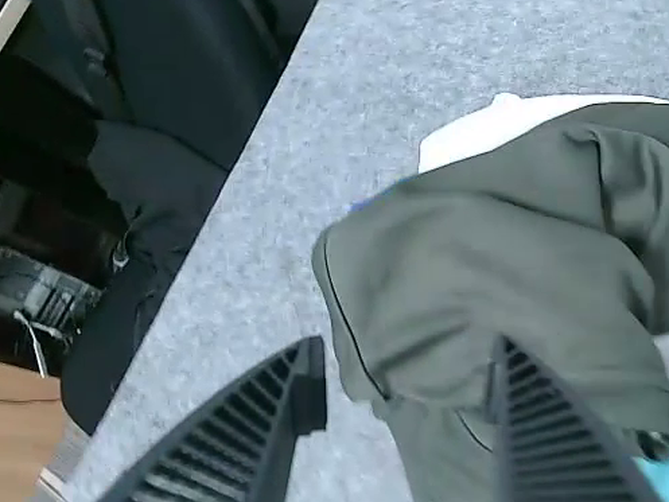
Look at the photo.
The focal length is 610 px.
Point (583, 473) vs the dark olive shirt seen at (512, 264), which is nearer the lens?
point (583, 473)
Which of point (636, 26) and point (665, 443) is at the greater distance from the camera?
Point (636, 26) is farther.
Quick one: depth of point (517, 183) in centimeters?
About 28.9 cm.
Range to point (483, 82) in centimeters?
Approximately 43.8 cm.
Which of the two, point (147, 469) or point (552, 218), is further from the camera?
The more distant is point (552, 218).
